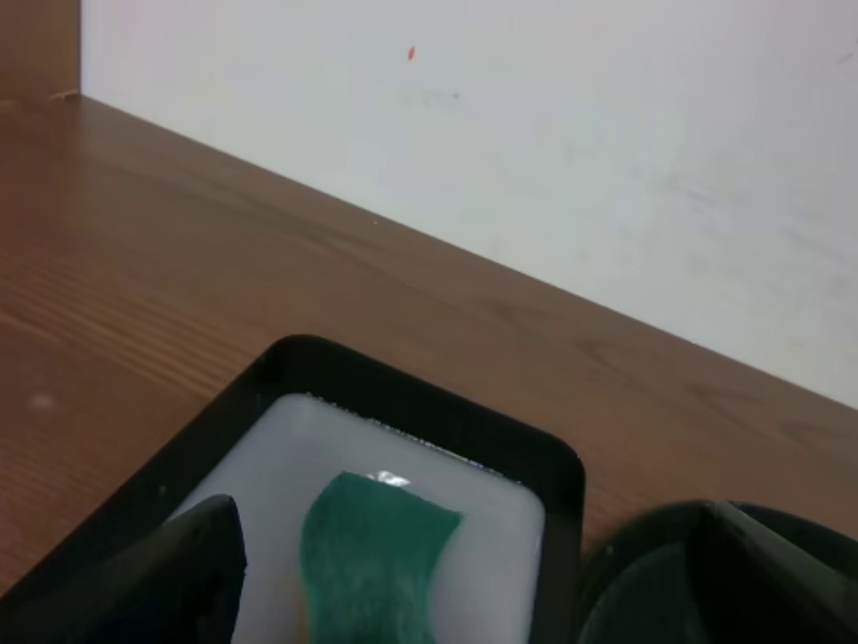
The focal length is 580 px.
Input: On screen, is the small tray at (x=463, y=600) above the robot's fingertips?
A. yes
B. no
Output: B. no
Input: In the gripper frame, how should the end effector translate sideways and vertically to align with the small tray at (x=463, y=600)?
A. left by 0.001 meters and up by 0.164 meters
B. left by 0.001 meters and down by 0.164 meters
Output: B. left by 0.001 meters and down by 0.164 meters
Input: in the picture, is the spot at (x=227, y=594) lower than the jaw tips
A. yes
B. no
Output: A. yes
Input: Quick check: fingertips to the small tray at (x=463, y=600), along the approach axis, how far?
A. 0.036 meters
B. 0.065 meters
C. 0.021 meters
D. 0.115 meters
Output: D. 0.115 meters
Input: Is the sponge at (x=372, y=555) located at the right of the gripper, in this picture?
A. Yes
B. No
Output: B. No
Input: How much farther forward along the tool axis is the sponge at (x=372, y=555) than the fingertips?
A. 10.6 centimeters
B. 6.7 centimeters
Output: A. 10.6 centimeters
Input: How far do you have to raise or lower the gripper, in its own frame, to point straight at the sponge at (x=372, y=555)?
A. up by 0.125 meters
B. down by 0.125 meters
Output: B. down by 0.125 meters
